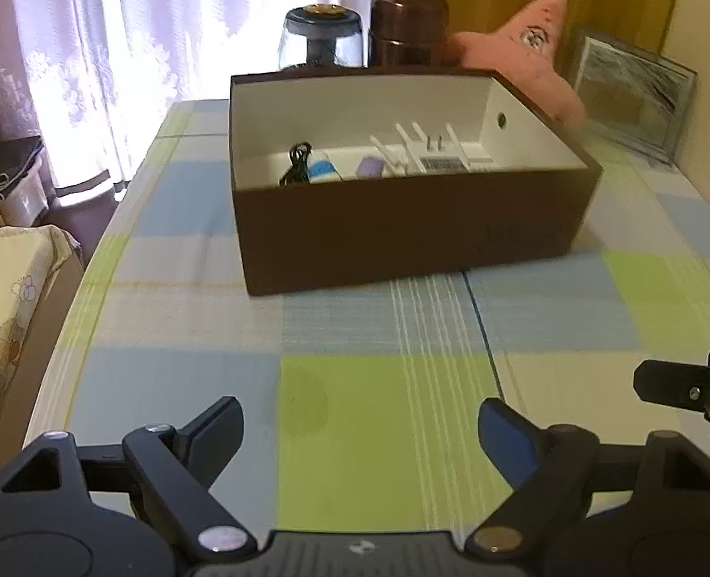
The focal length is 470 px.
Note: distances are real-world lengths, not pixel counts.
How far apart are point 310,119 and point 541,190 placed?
302 millimetres

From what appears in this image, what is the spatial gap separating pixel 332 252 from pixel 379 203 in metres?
0.061

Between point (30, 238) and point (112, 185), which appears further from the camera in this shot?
point (112, 185)

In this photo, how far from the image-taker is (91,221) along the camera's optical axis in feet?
5.527

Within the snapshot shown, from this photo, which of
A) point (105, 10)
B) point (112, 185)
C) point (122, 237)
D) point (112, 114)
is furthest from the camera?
point (112, 185)

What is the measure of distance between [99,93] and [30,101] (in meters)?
0.347

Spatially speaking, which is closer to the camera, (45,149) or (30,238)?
(30,238)

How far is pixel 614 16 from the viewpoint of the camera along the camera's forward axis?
1.998 ft

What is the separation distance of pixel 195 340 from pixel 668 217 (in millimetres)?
621

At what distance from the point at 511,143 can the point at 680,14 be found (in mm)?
475

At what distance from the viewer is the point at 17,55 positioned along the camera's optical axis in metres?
1.251

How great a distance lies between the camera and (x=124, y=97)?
1.456 metres

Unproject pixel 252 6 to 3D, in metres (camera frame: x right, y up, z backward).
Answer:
(-0.342, 0.935, -1.329)

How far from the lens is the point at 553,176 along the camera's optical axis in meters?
0.387

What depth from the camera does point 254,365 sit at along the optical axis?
0.370 metres

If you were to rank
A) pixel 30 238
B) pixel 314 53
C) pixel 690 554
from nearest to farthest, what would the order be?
pixel 690 554 → pixel 314 53 → pixel 30 238

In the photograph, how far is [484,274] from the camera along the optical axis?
1.503ft

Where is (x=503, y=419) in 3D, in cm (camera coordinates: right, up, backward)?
(3.9, -3.4, -11.4)

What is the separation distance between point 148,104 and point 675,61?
162.1 centimetres

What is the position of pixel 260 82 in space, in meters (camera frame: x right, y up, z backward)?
(-0.112, 0.243, -0.507)

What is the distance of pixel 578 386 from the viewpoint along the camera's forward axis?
0.368m

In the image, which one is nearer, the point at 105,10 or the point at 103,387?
the point at 103,387

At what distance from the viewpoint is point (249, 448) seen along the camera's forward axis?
32.0 cm
